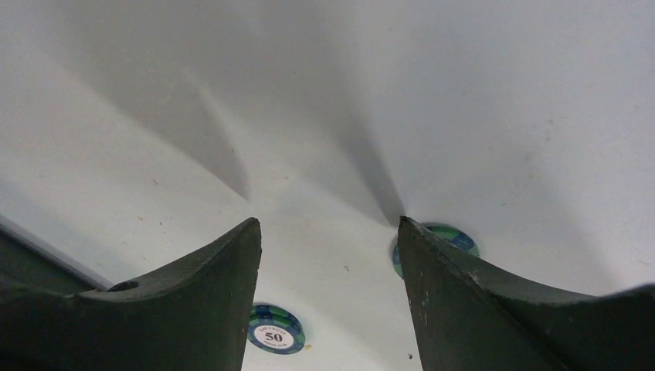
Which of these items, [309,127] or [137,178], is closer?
[309,127]

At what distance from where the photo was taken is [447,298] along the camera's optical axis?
0.087m

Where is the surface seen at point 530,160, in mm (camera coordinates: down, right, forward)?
(-10, 75, 123)

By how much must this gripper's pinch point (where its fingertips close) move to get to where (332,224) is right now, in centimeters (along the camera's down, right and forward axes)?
(0.1, 0.2, 0.8)

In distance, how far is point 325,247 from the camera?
0.547ft

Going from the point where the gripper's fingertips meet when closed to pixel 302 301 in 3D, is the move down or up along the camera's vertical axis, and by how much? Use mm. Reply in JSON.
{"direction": "down", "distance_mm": 50}

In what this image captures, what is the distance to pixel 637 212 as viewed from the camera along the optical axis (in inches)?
5.05

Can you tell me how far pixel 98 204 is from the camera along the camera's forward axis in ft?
0.578

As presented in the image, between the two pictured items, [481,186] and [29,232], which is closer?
[481,186]

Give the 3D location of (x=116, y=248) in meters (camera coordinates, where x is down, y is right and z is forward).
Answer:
(0.037, -0.128, 0.196)

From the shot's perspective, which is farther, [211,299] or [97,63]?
[97,63]

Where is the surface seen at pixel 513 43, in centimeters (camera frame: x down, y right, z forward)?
(-4.5, 5.7, 10.2)

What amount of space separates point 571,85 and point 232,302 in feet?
0.424

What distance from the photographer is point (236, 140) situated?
0.139 metres

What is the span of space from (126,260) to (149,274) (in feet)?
0.458

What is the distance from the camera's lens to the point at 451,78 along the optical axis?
0.365 ft

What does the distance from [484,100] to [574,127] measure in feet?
0.107

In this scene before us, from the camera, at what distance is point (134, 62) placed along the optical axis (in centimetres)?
12.6

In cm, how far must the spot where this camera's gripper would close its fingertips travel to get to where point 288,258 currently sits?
4.0

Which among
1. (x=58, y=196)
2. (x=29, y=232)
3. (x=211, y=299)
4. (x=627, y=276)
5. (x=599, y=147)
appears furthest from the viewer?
(x=29, y=232)

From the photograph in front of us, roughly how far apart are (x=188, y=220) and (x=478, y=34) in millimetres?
153

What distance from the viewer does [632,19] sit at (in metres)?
0.094

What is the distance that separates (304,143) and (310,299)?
0.102 meters

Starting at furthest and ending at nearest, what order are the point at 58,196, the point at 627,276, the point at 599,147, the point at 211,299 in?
the point at 58,196 → the point at 627,276 → the point at 599,147 → the point at 211,299

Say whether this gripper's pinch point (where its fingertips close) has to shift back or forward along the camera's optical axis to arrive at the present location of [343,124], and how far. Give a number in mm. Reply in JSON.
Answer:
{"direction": "back", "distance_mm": 22}

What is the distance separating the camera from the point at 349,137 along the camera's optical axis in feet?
0.426

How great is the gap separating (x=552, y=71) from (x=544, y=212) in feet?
0.193
